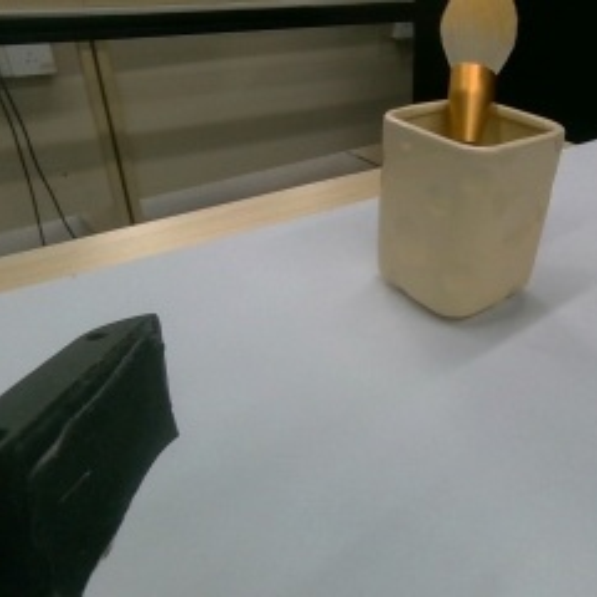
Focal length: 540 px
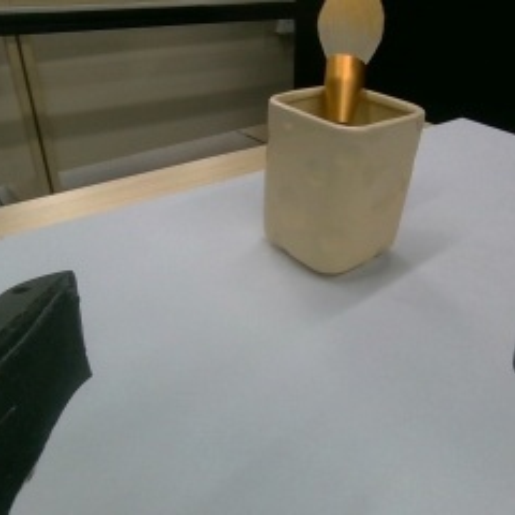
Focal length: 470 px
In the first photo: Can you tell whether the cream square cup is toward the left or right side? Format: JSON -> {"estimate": "right"}
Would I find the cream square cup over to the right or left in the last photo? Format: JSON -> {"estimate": "right"}
